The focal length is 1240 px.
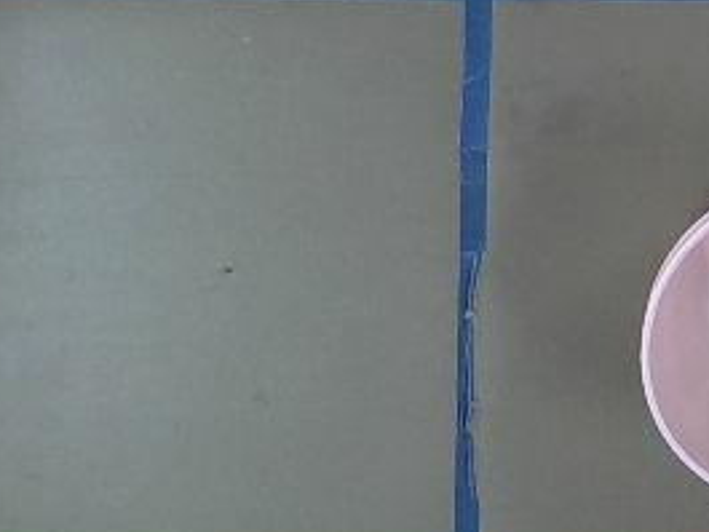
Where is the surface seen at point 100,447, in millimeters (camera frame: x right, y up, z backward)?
(-96, -69, -505)

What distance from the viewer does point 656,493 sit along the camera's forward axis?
490 millimetres

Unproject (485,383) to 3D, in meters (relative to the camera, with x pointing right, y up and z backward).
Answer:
(0.051, -0.045, -0.483)

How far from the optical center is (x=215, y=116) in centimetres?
46.2

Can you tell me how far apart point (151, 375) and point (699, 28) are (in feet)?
0.80

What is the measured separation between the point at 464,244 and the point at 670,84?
0.10m

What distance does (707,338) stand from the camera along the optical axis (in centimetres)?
46.7

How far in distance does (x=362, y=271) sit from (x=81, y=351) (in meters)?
0.11

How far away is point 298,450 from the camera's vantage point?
19.58 inches

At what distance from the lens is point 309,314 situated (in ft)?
1.58

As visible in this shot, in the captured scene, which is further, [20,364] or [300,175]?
[20,364]

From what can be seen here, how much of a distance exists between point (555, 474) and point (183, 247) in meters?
0.17

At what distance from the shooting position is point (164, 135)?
0.47 metres

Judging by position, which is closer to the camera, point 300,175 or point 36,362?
point 300,175

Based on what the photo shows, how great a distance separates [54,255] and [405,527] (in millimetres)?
171

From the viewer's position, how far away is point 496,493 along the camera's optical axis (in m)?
0.50

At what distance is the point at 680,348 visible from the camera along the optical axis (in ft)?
1.49

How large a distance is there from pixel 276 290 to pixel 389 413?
0.213ft

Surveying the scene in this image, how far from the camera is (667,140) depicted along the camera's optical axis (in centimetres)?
45.0

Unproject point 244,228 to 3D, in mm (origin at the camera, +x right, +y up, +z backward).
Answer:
(-40, 14, -473)
